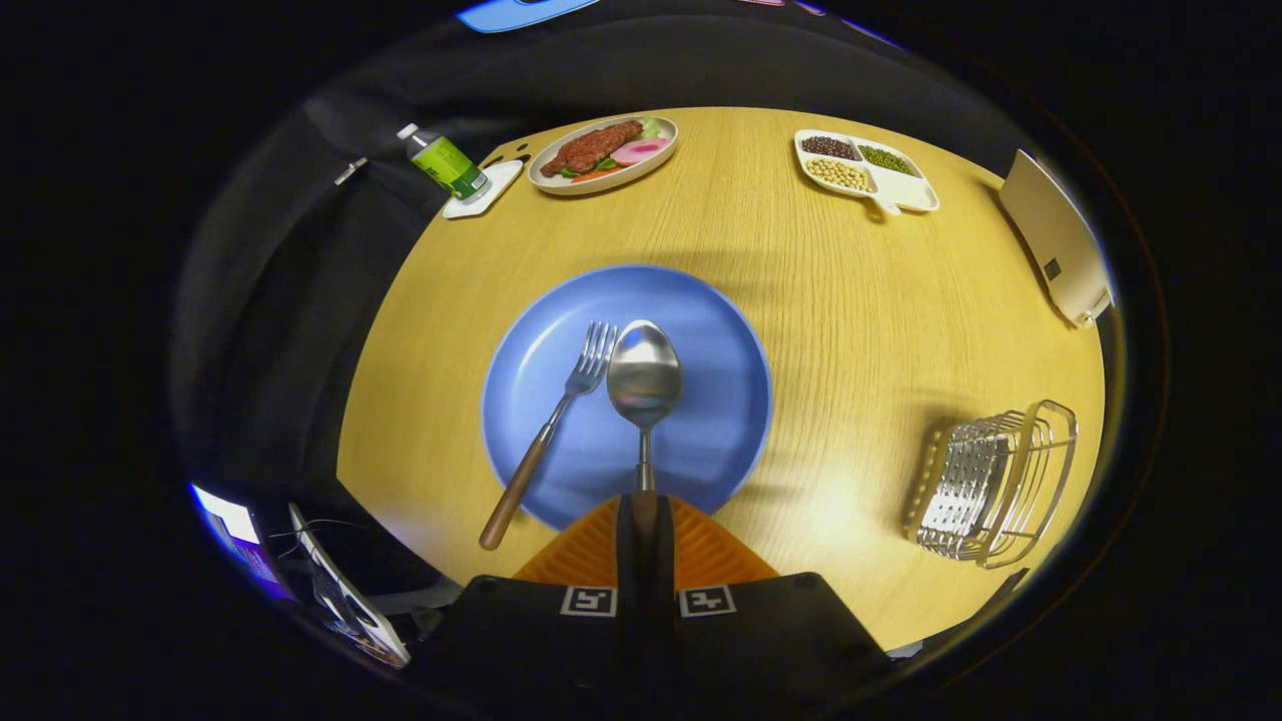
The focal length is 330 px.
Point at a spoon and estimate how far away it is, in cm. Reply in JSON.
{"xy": [643, 377], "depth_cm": 17.4}
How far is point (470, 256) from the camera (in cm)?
34.1
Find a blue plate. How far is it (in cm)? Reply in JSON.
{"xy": [709, 439], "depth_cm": 19.9}
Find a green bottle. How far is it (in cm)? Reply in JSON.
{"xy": [461, 178], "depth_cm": 34.5}
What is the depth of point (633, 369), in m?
0.176
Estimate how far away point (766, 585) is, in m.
0.064
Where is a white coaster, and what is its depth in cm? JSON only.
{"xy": [501, 171], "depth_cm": 40.4}
